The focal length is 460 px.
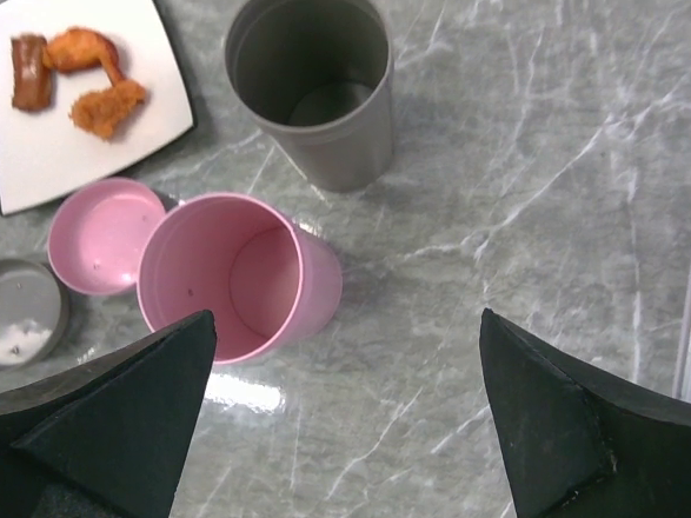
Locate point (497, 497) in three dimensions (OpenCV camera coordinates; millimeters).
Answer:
(132, 207, 393)

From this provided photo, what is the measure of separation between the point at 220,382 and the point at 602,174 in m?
0.395

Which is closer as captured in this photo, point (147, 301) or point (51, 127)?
point (147, 301)

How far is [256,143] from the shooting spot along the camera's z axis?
44.9cm

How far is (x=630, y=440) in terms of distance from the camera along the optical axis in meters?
0.063

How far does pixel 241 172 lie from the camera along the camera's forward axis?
44.9cm

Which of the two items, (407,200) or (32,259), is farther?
(32,259)

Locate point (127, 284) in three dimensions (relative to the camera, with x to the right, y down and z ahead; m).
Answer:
(-0.202, 0.023, 0.433)

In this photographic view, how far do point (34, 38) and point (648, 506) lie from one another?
584 millimetres

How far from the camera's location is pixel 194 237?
332mm

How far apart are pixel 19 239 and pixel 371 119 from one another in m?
0.396

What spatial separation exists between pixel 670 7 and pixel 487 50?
0.166 metres

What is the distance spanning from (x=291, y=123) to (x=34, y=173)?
25.9 cm

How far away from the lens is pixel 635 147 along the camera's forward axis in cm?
40.1

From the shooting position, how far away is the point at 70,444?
78 mm

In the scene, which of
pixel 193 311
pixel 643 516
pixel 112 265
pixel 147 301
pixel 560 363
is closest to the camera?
pixel 643 516

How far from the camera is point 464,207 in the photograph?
41.7cm

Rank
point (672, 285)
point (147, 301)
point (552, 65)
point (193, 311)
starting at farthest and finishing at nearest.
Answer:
point (552, 65), point (672, 285), point (193, 311), point (147, 301)

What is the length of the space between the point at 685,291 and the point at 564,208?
124mm

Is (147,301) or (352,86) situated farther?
(352,86)

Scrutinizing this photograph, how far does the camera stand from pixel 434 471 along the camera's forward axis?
40.2cm

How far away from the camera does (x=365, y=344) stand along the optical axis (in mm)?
419

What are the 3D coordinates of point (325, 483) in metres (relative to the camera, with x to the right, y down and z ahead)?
(-0.018, 0.202, 0.414)
